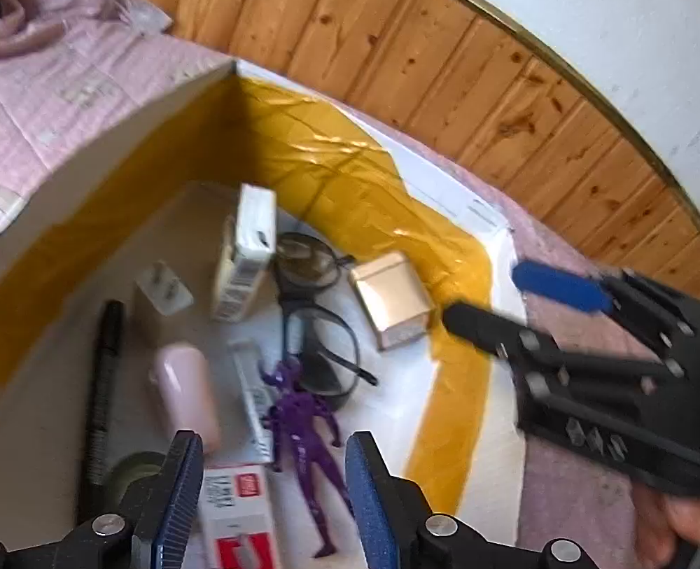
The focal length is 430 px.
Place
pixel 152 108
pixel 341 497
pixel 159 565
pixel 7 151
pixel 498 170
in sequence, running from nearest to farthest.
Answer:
pixel 159 565 → pixel 152 108 → pixel 341 497 → pixel 7 151 → pixel 498 170

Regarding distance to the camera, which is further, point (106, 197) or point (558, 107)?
point (558, 107)

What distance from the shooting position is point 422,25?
48.7cm

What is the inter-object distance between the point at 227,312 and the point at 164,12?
0.49 m

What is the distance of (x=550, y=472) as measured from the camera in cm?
34.5

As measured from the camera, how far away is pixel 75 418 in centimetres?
18.8

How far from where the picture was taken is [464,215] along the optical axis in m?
0.30

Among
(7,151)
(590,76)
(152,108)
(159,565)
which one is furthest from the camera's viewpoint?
(590,76)

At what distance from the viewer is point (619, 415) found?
0.12 meters

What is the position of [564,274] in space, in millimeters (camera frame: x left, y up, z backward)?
(-115, 8, -211)

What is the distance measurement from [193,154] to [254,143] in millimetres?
45

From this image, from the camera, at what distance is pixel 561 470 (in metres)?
0.35

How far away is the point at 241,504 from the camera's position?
0.643ft

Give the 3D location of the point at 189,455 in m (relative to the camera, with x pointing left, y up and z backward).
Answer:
(0.038, -0.041, -0.094)

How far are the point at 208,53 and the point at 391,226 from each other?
38.4cm

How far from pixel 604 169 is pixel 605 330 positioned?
24.4cm

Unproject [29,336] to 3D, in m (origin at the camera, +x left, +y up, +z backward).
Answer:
(0.157, -0.023, -0.171)

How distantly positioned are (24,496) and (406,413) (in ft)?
0.81

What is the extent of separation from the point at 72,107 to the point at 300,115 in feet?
0.78

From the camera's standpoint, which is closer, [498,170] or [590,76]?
[590,76]

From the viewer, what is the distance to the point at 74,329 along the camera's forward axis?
0.22 m

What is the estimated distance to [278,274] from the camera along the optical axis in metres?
0.31

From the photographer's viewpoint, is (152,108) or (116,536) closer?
(116,536)
